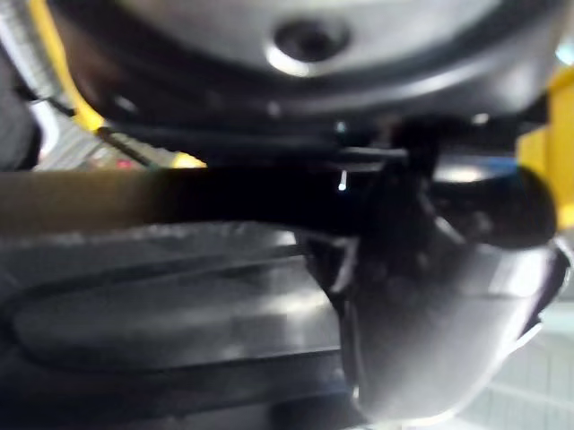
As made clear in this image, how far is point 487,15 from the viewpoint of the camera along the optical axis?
37mm

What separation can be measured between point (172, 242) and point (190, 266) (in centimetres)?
1.1

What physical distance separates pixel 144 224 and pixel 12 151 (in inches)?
24.09

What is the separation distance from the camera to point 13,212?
0.213ft

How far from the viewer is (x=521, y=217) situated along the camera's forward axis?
4.4 cm

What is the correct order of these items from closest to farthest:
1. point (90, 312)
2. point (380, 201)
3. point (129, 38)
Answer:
point (129, 38), point (380, 201), point (90, 312)

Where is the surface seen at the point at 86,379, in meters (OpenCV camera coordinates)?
(-0.063, 0.044, 0.079)

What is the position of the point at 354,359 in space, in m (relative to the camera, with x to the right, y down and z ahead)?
(0.015, 0.035, 0.072)

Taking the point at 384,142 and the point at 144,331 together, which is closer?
the point at 384,142

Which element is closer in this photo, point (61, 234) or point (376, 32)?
point (376, 32)

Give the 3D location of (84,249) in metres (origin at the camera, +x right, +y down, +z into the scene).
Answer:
(-0.055, 0.005, 0.069)

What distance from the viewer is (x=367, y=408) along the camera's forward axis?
0.232ft

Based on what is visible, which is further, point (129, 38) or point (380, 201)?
point (380, 201)

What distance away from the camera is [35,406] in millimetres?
71

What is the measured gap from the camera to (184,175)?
72mm

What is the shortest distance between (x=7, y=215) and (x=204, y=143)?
0.178 feet

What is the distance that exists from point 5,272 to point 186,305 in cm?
4.8

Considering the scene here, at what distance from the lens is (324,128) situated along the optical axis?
51 mm

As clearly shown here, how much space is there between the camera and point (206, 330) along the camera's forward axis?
0.334 ft

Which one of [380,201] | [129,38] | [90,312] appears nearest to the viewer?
[129,38]

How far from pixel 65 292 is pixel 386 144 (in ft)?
0.327

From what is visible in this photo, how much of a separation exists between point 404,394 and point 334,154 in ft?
0.190

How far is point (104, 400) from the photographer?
9.0 centimetres
